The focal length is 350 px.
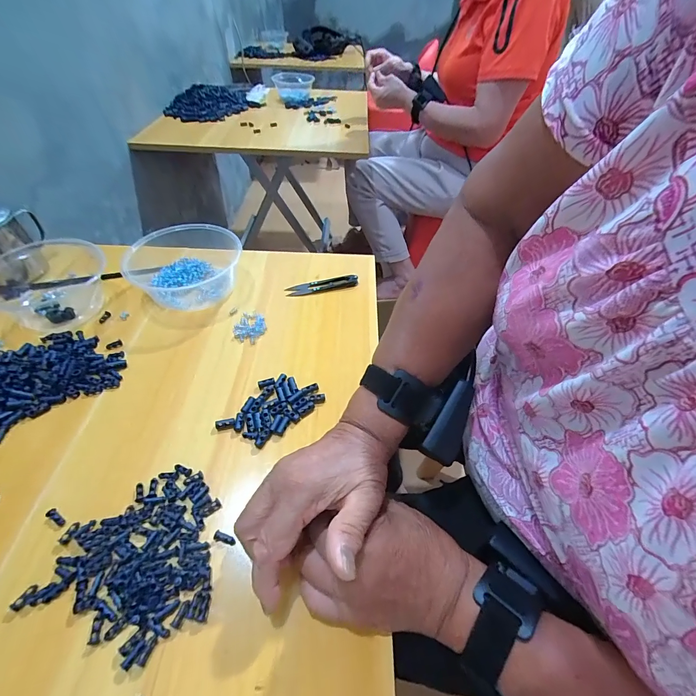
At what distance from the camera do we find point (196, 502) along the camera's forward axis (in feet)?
0.973

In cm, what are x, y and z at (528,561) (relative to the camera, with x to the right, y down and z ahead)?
(13.4, 15.8, 25.6)

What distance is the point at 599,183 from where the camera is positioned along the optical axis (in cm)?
16.1

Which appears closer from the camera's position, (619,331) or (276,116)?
(619,331)

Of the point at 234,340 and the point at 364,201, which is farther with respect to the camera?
the point at 364,201

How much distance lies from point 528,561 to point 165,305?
1.555 ft

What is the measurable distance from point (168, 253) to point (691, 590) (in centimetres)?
60.6

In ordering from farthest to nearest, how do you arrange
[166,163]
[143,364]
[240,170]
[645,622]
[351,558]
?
[240,170], [166,163], [143,364], [351,558], [645,622]

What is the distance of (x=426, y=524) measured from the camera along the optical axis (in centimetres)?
25.9

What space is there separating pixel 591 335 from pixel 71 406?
45.0 centimetres

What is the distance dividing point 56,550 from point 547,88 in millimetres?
464

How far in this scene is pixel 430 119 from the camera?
0.879 metres

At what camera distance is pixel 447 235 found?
272 mm

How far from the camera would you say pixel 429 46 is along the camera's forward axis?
169.4 centimetres

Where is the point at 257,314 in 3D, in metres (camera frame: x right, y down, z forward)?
(-0.119, -0.043, 0.454)

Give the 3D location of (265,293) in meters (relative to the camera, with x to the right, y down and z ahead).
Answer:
(-0.115, -0.076, 0.482)

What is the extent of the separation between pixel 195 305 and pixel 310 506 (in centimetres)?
33.0

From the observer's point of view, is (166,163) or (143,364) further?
(166,163)

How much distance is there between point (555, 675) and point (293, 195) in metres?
1.389

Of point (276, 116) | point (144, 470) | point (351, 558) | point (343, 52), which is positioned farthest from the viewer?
point (343, 52)

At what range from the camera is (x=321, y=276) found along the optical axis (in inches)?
20.08

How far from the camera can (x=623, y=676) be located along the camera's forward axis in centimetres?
18.7

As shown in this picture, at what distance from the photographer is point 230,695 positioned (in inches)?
8.86
